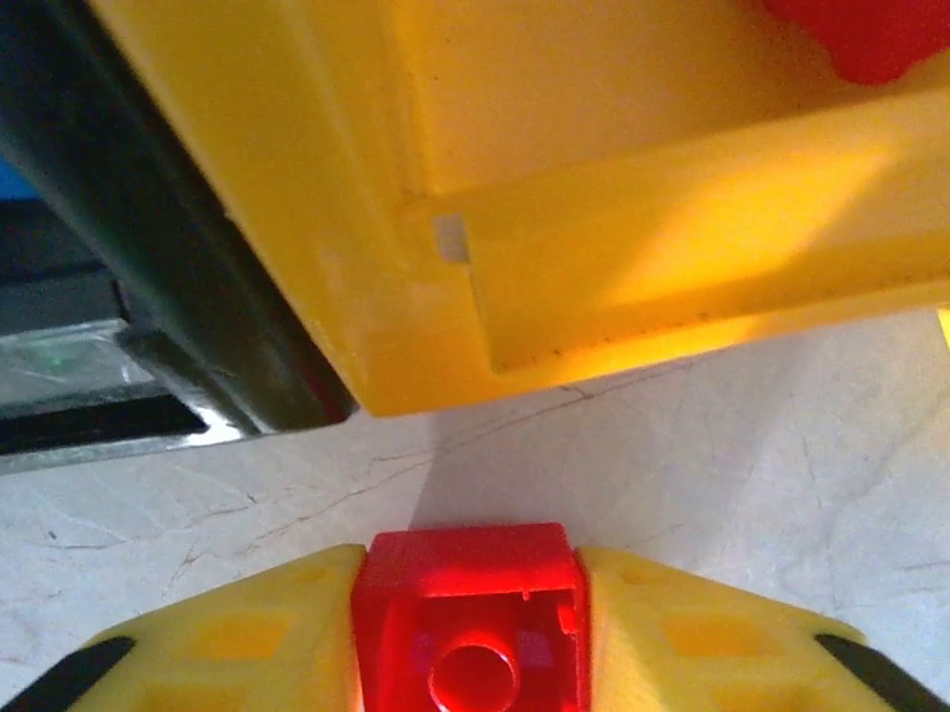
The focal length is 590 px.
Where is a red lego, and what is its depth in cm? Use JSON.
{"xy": [469, 616], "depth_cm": 7.9}
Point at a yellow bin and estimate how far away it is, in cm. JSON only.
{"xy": [496, 196], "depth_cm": 4.7}
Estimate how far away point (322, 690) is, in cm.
6.7
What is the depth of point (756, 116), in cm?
8.5
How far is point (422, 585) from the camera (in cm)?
7.8
